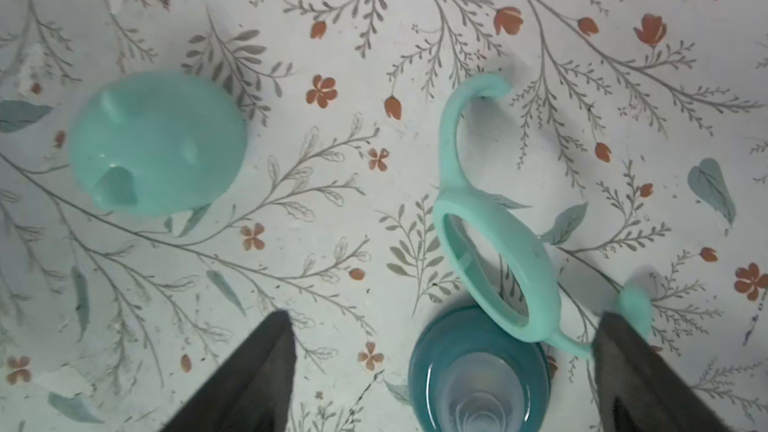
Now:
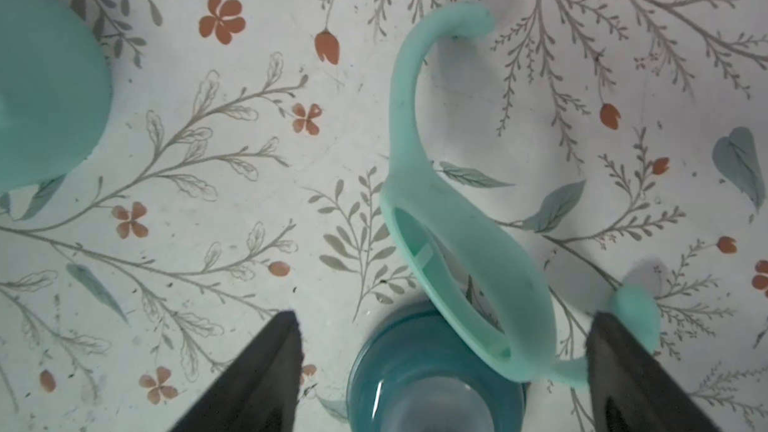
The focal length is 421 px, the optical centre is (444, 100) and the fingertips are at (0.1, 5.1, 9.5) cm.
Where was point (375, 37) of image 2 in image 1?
[426, 99]
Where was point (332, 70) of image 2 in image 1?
[396, 124]
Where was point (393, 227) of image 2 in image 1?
[442, 237]
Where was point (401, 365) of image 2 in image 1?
[449, 346]
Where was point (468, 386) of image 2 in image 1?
[502, 361]
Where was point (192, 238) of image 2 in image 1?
[295, 250]
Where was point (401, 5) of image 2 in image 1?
[444, 76]
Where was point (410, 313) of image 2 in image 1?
[455, 308]
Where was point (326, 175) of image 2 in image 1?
[392, 201]
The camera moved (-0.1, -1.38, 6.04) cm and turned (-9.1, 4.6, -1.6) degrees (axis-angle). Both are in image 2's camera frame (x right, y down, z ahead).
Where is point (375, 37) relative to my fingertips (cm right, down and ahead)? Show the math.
Match in image 1: (426, 99)
Lens distortion: small
With the camera's turn undone = (426, 99) rotated by (9.1, -4.6, 1.6) degrees = (392, 30)
Shift in x = 392 - 375 = 17 px
Pixels from centre = 392 - 444 = -52 px
Depth = (focal length × move right - pixels from centre × move ahead) / shift = (421 × (-0.1) - (-52) × 6.04) / 17 = (-42.1 - (-314.08)) / 17 = 271.98 / 17 = 16.0 cm
Right of the camera ≈ -2.6 cm
Down from the camera ≈ -2.2 cm
Offset = (right, down, depth) - fingertips = (-2.6, -2.2, 16.0) - (0.1, 5.1, 9.5) = (-2.7, -7.3, 6.5) cm
Would closing now pinch that exact spot? no
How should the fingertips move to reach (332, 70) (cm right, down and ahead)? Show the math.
Match in image 1: (396, 124)
Lens distortion: small
With the camera's turn undone = (396, 124) rotated by (9.1, -4.6, 1.6) degrees = (361, 55)
Shift in x = 361 - 332 = 29 px
Pixels from centre = 361 - 444 = -83 px
Depth = (focal length × move right - pixels from centre × move ahead) / shift = (421 × (-0.1) - (-83) × 6.04) / 29 = (-42.1 - (-501.32)) / 29 = 459.22 / 29 = 15.8 cm
Right of the camera = (x - centre x) × depth / focal length = (332 - 444) × 15.8 / 421 = -4.2 cm
Down from the camera = (y - centre y) × depth / focal length = (70 - 100) × 15.8 / 421 = -1.1 cm
Offset = (right, down, depth) - fingertips = (-4.2, -1.1, 15.8) - (0.1, 5.1, 9.5) = (-4.3, -6.2, 6.3) cm
Would closing now pinch that exact spot? no
